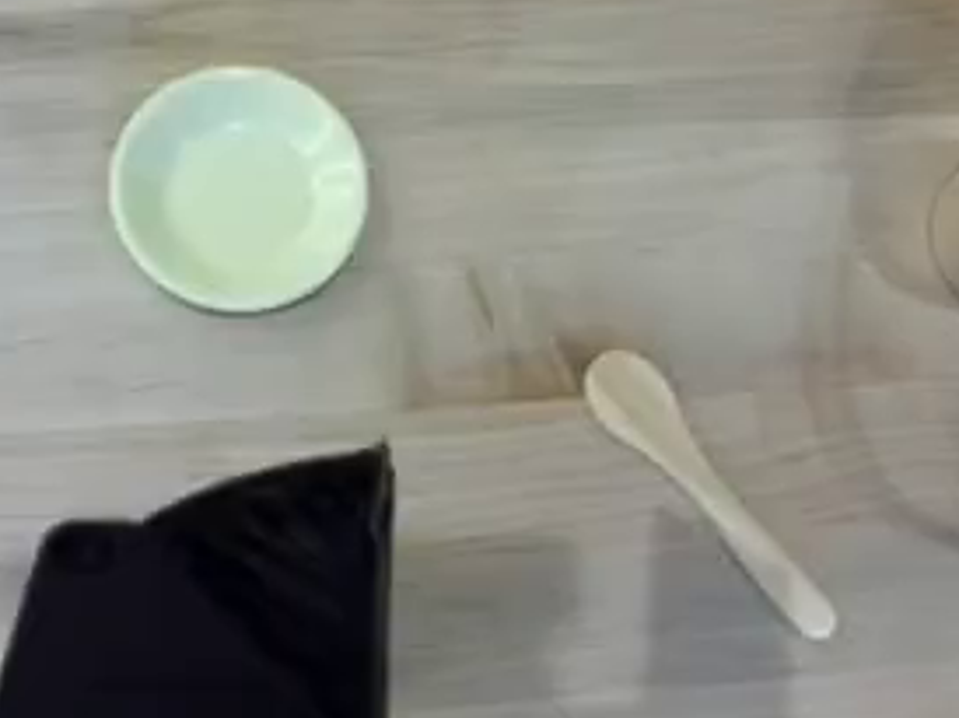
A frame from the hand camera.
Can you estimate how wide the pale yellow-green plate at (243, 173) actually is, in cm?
7.8 centimeters

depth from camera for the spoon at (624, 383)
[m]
0.404 meters

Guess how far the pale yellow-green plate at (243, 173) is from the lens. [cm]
40.5 centimeters

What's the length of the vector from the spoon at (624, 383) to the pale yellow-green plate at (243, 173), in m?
0.138 meters

